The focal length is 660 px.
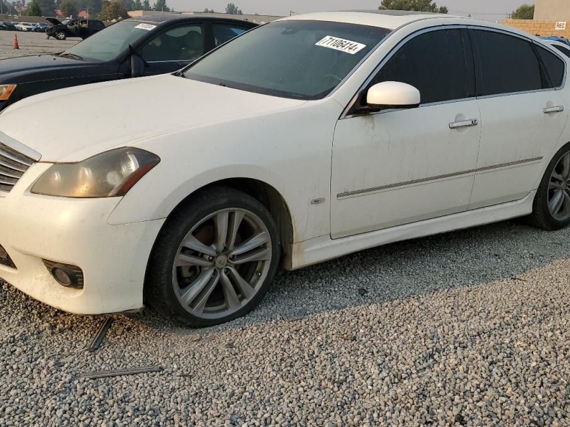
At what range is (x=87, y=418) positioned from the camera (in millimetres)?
2603

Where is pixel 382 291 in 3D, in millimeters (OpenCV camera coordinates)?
(573, 462, 3881)

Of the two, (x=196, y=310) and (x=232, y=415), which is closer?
(x=232, y=415)

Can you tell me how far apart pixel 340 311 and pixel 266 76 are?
1.50 metres

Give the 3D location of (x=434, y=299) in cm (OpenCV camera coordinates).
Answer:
(86, 50, 379)

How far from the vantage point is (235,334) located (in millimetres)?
3324

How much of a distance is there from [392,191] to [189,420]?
1901 millimetres

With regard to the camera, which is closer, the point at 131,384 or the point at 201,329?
the point at 131,384

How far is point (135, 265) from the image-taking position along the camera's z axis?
306 centimetres

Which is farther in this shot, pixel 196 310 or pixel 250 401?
pixel 196 310

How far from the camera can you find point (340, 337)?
333 centimetres

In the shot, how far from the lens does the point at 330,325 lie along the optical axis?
345 cm

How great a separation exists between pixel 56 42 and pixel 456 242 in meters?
38.5

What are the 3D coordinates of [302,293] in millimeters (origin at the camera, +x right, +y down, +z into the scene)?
(103, 465, 3821)

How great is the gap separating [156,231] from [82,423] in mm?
904

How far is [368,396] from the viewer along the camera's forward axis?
2842 mm

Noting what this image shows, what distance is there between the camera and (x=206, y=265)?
331cm

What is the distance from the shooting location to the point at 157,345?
3.18 meters

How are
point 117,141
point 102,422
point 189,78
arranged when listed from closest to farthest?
point 102,422, point 117,141, point 189,78

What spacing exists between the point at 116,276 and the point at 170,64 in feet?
15.4

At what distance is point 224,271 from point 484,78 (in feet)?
7.56

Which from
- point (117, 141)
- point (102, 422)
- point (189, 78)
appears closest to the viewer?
point (102, 422)

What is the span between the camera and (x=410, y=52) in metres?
4.04
